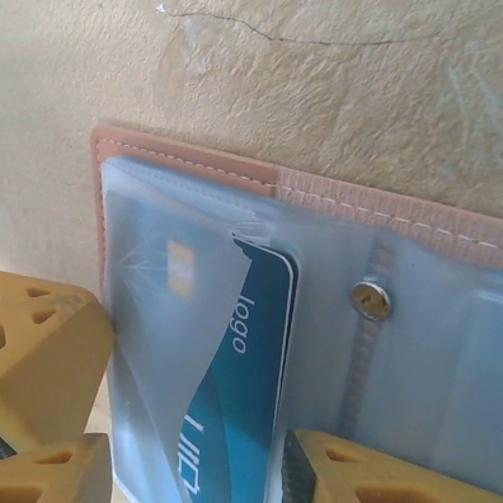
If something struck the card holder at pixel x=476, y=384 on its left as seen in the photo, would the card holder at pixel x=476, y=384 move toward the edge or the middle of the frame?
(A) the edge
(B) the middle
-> A
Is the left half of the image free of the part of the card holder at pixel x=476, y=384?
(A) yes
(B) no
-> A
